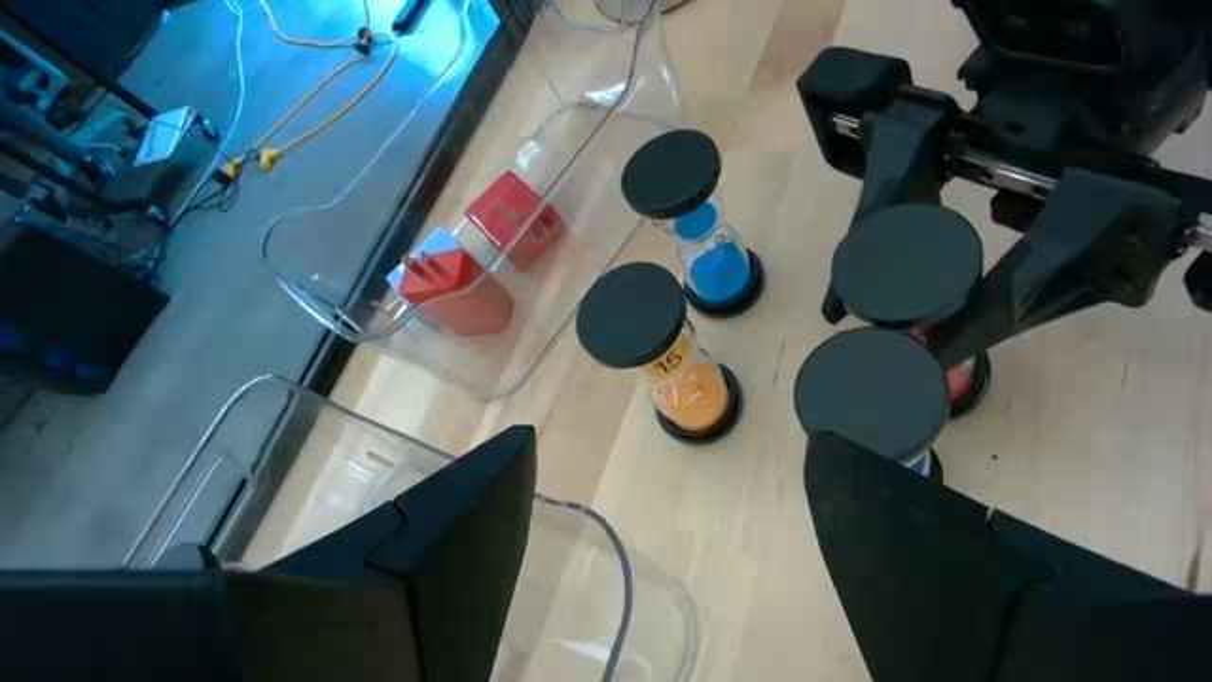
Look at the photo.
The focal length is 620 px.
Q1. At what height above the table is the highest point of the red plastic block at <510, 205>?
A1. It reaches 7.7 centimeters.

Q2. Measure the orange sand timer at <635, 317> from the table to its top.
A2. It's 9.9 centimeters tall.

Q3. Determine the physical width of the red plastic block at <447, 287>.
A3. The red plastic block at <447, 287>: about 4.7 centimeters.

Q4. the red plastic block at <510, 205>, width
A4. Just about 4.3 centimeters.

